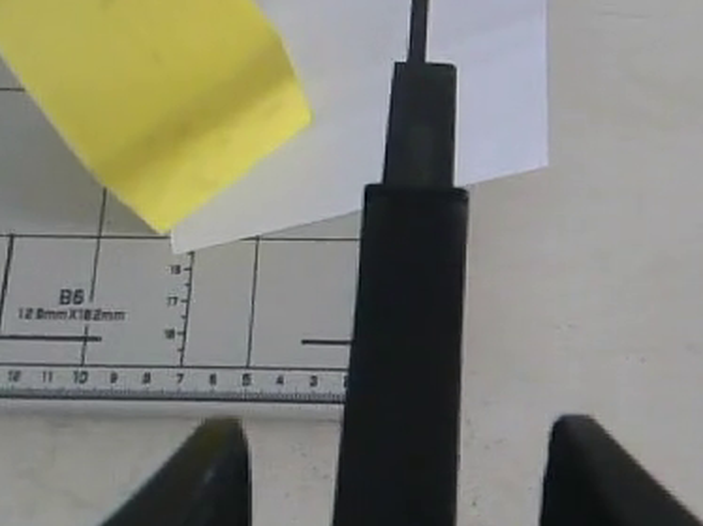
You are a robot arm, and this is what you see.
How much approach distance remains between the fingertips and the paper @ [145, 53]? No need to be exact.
about 14 cm
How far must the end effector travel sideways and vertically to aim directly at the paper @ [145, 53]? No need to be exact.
left: 6 cm and up: 3 cm
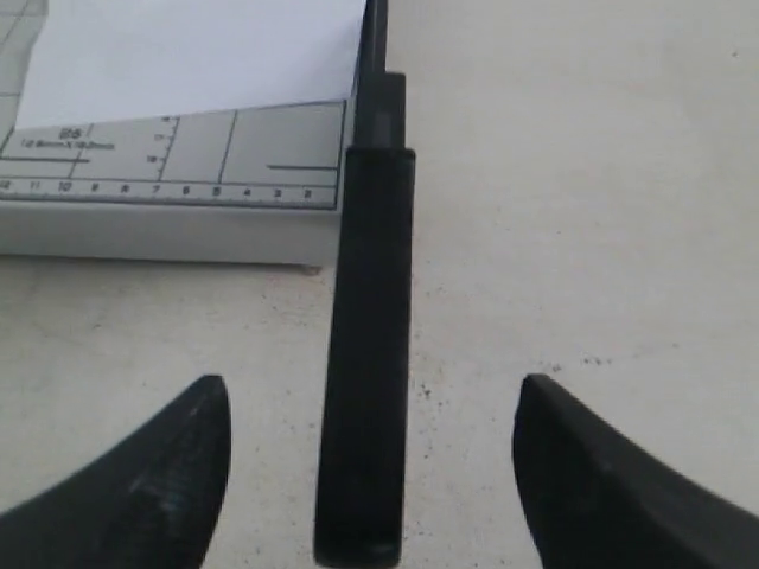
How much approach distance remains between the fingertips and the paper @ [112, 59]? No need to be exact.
about 15 cm
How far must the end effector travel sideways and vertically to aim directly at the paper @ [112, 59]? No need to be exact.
left: 10 cm and up: 6 cm
